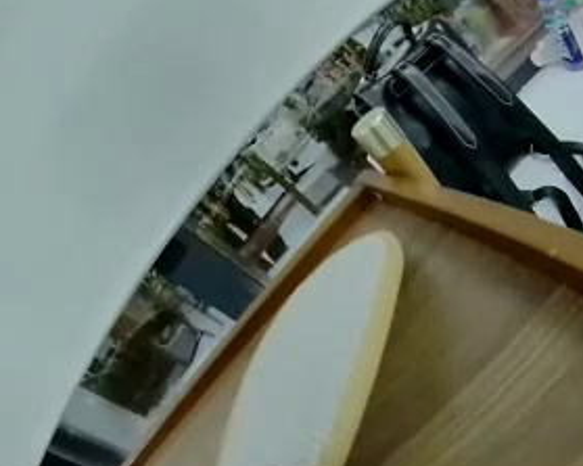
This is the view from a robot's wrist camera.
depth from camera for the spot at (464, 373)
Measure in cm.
9.5 cm
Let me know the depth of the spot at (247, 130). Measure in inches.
21.9 in
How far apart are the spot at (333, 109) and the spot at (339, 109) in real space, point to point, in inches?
0.7 in
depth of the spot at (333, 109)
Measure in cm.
90.3 cm
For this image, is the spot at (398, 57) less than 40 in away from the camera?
Yep
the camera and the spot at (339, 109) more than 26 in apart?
Yep
